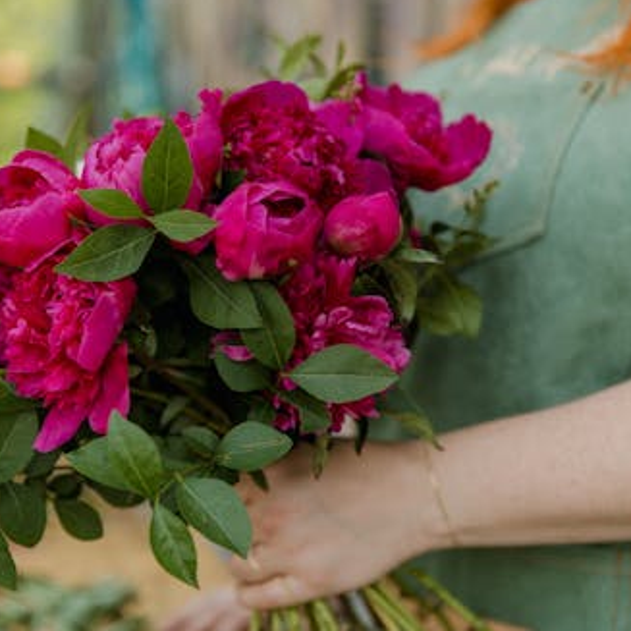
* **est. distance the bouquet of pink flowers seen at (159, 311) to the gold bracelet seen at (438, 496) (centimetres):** 19.6
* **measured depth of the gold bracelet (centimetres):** 83.3
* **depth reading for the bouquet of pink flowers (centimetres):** 77.3
